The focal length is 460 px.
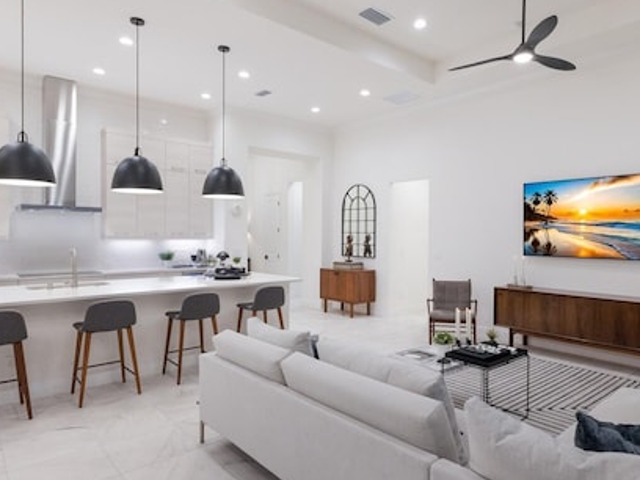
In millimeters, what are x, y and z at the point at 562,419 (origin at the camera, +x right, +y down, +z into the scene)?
(1908, 1410, 3451)

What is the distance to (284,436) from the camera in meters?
2.43

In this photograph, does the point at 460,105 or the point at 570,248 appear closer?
the point at 570,248

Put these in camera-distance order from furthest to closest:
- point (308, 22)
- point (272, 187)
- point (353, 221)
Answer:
point (272, 187) → point (353, 221) → point (308, 22)

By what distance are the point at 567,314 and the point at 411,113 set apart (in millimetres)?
3980

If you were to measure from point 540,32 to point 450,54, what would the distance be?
2240mm

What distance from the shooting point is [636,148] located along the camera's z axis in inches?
189

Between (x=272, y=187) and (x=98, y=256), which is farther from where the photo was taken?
(x=272, y=187)

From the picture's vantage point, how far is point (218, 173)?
5259 millimetres

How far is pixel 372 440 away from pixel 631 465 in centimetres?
96

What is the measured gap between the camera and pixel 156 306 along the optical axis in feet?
16.4

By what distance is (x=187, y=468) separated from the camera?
2977 mm

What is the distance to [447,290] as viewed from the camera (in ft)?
20.3

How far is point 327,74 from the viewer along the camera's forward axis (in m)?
5.79

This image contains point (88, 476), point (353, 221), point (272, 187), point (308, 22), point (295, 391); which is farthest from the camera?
point (272, 187)

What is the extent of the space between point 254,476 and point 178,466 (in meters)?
0.52

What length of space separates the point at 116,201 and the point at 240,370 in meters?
4.75

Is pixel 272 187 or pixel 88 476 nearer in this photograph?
pixel 88 476

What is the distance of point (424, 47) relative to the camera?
554cm

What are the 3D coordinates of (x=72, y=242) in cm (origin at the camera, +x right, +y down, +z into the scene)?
(-341, 3, 671)

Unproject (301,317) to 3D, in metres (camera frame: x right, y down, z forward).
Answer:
(-0.28, 1.34, 7.98)

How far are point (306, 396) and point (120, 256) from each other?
556 centimetres

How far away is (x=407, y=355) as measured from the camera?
15.9 feet
